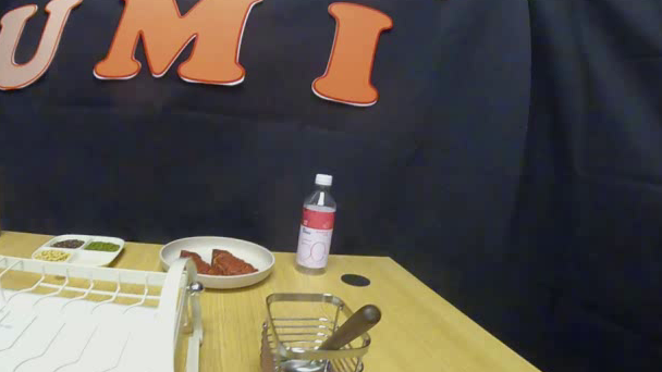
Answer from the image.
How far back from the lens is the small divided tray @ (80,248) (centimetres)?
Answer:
49.4 centimetres
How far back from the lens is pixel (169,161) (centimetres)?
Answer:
67.8 centimetres
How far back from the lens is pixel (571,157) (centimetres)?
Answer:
74.1 centimetres
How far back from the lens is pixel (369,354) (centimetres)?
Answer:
34.5 centimetres
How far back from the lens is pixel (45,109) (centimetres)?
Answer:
59.3 centimetres
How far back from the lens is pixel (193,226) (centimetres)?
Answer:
70.1 centimetres
